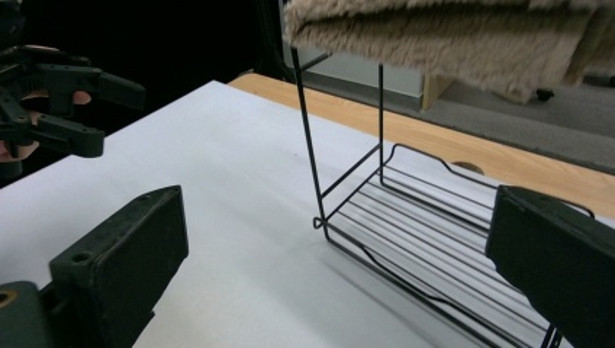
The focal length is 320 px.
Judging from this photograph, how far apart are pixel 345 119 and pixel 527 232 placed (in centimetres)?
48.6

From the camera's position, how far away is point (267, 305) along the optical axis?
29.7cm

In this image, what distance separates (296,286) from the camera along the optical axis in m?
0.307

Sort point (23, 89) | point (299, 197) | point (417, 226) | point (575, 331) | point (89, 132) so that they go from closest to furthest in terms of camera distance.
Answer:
point (575, 331) < point (89, 132) < point (23, 89) < point (417, 226) < point (299, 197)

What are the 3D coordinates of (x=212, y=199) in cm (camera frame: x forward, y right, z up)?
(41.9, -12.5, -3.4)

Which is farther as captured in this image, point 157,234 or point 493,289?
point 493,289

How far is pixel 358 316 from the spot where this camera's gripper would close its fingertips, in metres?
0.206

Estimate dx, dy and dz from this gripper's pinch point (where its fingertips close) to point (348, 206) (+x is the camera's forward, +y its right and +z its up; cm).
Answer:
(26.2, 4.1, -3.3)

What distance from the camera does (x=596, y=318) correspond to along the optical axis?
6.1cm

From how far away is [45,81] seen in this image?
27.1cm

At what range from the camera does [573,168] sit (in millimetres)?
391

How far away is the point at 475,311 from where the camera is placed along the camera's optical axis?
26.6cm

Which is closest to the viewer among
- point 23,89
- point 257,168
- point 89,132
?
point 89,132

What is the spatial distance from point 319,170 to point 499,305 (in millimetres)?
249

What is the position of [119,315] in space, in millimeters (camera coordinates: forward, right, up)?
(61, -37, -28)

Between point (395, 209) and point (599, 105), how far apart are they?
1.652 meters

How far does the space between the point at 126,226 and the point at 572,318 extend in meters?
0.096

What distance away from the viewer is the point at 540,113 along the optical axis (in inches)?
56.54

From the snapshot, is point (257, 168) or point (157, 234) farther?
point (257, 168)

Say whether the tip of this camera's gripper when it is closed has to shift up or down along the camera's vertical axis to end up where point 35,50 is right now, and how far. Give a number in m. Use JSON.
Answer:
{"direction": "up", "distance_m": 0.120}

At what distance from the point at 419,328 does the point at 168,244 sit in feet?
0.820

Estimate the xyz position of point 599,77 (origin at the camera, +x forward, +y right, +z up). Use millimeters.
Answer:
(1573, 1468, 482)

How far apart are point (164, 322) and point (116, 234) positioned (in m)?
0.285

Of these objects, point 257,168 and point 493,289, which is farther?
point 257,168

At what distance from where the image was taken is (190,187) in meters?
0.445

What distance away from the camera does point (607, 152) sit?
47.11 inches

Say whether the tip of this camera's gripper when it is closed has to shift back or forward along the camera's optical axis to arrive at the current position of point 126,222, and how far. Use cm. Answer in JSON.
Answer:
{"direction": "back", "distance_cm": 4.4}
